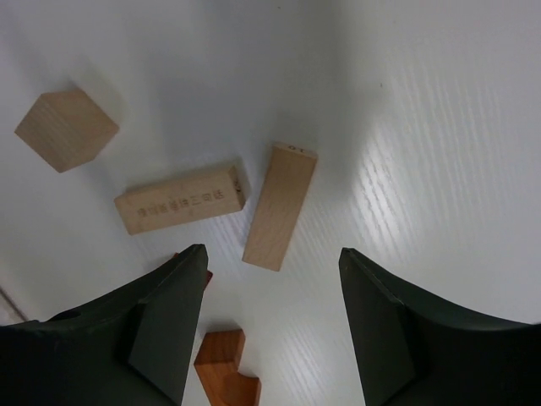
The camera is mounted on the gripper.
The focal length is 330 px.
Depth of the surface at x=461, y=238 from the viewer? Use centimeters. 20.1cm
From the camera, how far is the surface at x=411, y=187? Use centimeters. 19.2cm
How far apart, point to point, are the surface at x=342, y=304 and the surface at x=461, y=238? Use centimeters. 8.6cm
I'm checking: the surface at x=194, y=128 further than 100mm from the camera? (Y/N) Y
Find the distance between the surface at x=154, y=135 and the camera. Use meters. 0.194m
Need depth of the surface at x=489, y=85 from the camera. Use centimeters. 16.8cm
